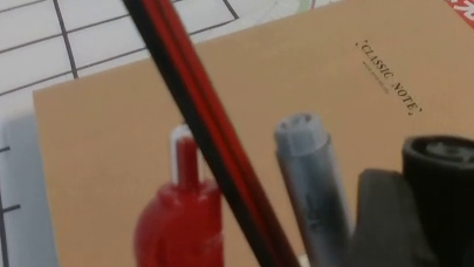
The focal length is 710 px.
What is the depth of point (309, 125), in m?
0.124
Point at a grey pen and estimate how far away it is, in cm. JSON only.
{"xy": [313, 183], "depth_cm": 12.5}
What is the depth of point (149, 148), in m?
0.324
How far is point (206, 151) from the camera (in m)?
0.121
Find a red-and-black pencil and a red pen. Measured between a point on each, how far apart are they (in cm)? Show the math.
Red-and-black pencil: pixel (166, 66), depth: about 11.5 cm
Red pen: pixel (181, 253), depth: about 12.4 cm
Gap across the image: about 3.3 cm
Depth gap = 12.4 - 11.5 = 0.9 cm
Total distance = sqrt(gap across the image^2 + depth gap^2) = sqrt(3.3^2 + 0.9^2) = 3.4 cm
